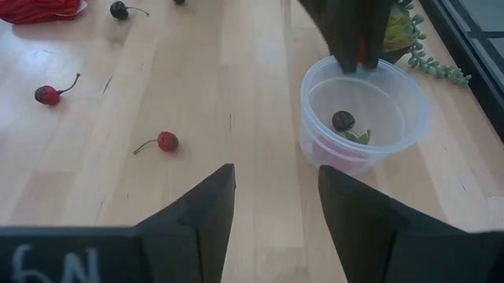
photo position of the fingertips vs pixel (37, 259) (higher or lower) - Higher
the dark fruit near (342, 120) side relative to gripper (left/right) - Right
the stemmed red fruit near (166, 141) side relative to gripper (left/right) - Left
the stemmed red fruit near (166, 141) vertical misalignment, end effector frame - Down by 4 cm
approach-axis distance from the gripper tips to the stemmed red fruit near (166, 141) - 16 cm
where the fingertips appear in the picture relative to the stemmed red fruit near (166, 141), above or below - Below
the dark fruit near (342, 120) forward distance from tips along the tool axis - 16 cm
